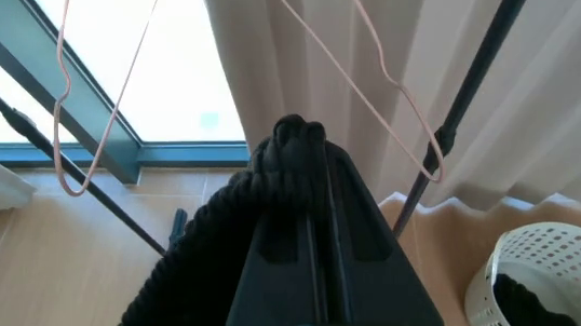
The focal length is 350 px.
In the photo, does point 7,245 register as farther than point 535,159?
Yes

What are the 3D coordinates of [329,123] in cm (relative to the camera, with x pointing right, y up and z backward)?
(10.8, 10.7, -96.2)

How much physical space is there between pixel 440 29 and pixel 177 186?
3.897 feet

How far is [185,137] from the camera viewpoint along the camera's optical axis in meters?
1.52

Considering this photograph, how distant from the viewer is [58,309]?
4.216 ft

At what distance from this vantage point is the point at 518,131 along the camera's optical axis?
94.3 centimetres

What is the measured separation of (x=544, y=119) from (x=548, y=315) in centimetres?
68.8

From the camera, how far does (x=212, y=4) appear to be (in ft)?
2.12

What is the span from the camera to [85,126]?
3.951 ft

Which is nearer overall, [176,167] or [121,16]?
[121,16]

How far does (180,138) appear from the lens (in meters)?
1.53

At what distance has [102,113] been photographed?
1.29 metres

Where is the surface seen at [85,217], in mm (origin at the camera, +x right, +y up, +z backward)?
(-866, -232, -1470)

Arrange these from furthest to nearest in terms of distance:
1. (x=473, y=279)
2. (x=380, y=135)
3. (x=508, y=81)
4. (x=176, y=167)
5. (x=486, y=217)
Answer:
(x=176, y=167)
(x=486, y=217)
(x=473, y=279)
(x=380, y=135)
(x=508, y=81)

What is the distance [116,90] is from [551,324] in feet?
5.46

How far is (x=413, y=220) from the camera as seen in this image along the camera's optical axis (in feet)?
4.43

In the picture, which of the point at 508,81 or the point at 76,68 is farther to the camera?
the point at 76,68

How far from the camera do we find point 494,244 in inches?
50.41

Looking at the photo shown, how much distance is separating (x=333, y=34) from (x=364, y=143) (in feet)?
1.34

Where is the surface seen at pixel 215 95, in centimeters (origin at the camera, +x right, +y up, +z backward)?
(-26.9, 24.2, -126.7)

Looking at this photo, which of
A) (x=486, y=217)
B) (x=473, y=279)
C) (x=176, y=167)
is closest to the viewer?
(x=473, y=279)

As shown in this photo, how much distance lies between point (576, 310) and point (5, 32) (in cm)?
181.6

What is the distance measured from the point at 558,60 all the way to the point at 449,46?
0.23m
